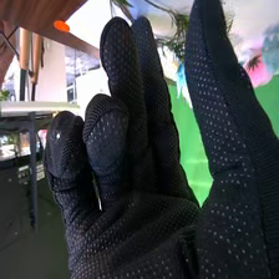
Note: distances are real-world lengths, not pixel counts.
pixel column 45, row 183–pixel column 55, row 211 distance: 7.1 cm
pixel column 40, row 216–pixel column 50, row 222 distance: 3.6 cm
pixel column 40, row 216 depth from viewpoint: 51.7 cm
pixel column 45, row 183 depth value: 54.0 cm
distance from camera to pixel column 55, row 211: 54.9 cm
